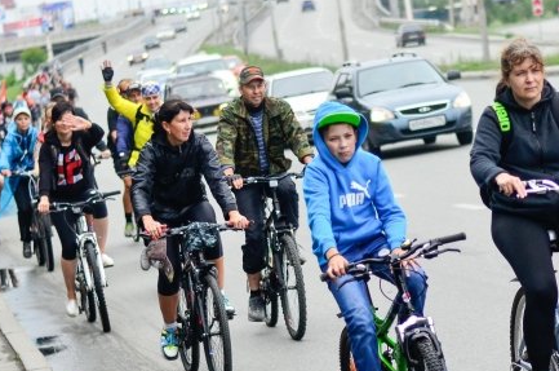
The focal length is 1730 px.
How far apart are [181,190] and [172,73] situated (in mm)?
45430

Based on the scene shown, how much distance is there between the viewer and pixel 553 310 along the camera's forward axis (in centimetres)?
753

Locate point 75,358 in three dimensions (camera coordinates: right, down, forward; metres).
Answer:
(-1.50, 1.27, 12.80)

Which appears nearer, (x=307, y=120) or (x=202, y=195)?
(x=202, y=195)

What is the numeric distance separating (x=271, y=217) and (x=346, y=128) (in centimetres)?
484

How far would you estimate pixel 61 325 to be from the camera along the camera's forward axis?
48.8 feet

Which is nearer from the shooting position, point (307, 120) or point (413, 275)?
point (413, 275)

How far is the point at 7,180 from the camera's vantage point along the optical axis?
21.9m

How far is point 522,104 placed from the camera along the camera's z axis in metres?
7.49

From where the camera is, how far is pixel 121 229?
2367 cm

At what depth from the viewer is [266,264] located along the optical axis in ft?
41.9

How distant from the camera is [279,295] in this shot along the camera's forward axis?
12823 millimetres

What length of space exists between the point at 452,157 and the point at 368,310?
772 inches

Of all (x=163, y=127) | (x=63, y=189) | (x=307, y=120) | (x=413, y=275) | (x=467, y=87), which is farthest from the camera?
(x=467, y=87)

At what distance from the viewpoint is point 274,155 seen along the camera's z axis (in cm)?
1283

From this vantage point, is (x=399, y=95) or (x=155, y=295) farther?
(x=399, y=95)

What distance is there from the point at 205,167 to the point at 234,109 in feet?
5.18

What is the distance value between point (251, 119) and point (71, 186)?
2.53 metres

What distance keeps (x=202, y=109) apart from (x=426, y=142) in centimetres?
1425

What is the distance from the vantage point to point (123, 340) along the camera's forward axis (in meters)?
13.6

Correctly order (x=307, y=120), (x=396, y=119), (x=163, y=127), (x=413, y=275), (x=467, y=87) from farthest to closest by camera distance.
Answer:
1. (x=467, y=87)
2. (x=307, y=120)
3. (x=396, y=119)
4. (x=163, y=127)
5. (x=413, y=275)

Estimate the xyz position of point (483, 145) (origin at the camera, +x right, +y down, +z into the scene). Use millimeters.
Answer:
(886, -174, 7488)

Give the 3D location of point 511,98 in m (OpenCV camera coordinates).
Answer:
(1.01, -0.38, 7.52)
